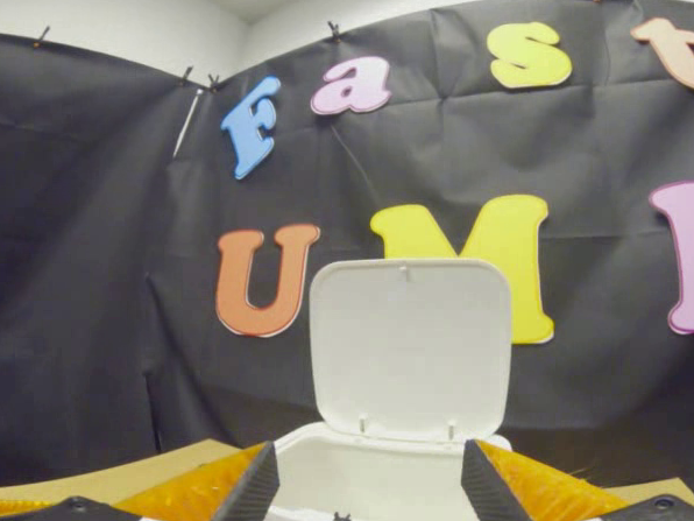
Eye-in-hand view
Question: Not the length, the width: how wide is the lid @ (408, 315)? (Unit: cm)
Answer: My estimate is 18.7 cm.

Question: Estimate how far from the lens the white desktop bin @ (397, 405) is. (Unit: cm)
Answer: That's 33.1 cm.

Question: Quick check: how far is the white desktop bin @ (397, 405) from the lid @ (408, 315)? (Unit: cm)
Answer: Somewhere around 9.7 cm.

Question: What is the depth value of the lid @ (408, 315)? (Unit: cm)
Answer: I'd estimate 33.4 cm.

